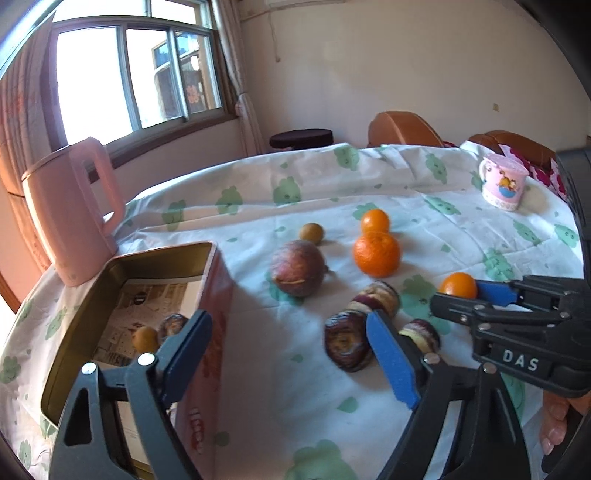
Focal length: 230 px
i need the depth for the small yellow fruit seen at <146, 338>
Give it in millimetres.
148 millimetres
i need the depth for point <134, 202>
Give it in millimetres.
352 millimetres
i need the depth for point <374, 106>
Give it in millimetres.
1881 millimetres
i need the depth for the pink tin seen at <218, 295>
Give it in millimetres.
176 millimetres
